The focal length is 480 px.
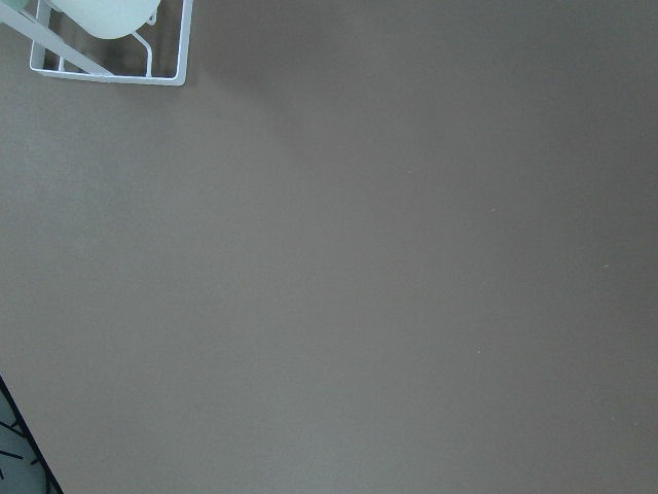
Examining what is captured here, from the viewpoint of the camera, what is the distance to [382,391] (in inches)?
14.71

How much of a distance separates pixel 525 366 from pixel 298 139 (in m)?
0.25

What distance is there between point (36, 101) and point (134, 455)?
0.31m

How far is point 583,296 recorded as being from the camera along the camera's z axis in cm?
35.5

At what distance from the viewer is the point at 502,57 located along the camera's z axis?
36.3 cm

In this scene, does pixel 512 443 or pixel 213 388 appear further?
pixel 213 388

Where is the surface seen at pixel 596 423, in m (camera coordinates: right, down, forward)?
(0.198, 0.129, 0.354)

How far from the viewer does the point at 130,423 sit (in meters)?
0.40

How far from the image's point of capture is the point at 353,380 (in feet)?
1.24

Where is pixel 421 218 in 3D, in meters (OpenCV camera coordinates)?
(0.071, -0.024, 0.371)

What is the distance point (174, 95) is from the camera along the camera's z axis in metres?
0.40

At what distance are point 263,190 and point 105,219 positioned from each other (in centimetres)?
13.9

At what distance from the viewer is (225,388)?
1.278ft

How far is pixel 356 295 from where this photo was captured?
0.38m

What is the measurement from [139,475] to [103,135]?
287 millimetres

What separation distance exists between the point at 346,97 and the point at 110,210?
218 mm

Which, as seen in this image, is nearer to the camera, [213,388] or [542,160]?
[542,160]

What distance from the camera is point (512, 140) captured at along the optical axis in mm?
362

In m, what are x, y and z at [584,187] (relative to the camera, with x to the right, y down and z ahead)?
(0.190, -0.046, 0.356)

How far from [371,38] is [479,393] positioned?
0.29 metres
